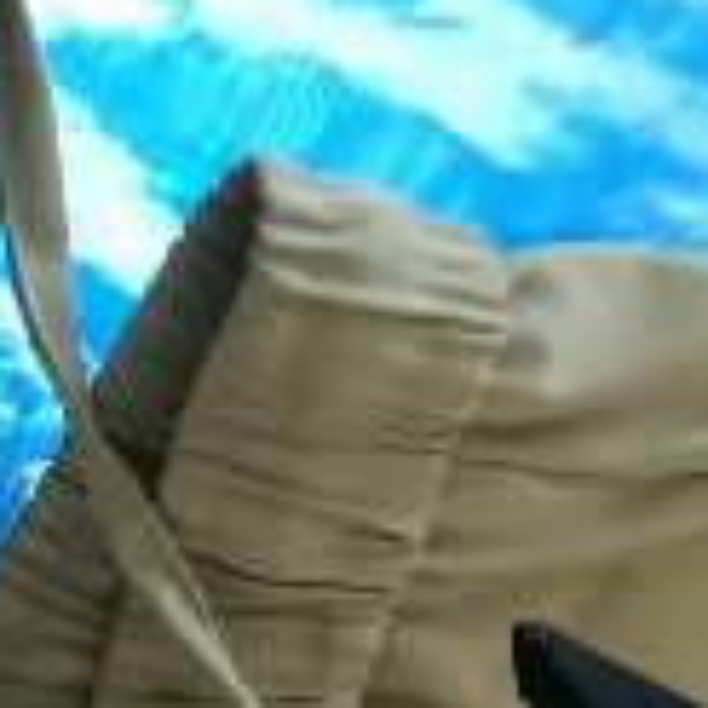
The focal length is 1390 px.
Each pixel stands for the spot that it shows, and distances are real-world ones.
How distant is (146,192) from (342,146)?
1.53 inches

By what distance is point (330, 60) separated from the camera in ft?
0.86

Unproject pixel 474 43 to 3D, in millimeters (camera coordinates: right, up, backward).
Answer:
(23, 59, -271)

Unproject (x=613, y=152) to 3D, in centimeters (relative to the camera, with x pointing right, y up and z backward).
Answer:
(5.1, 4.0, -28.5)

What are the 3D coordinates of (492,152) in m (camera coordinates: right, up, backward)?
(0.027, 0.039, -0.277)

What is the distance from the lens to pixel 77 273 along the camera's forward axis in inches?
10.13

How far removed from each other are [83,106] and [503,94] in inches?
3.22

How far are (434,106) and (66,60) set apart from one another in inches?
2.80

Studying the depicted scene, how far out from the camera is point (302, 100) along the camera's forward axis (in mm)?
264

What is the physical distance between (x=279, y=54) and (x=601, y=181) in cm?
7.1

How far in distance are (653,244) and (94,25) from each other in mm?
121

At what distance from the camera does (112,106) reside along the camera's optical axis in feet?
0.83

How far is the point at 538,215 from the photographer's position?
0.928 ft

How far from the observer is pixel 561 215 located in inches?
11.19

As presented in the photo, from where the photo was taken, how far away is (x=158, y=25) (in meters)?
0.25

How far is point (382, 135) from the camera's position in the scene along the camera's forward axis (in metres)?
0.27

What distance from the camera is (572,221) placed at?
0.28 meters

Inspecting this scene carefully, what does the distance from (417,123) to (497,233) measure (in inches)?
1.10
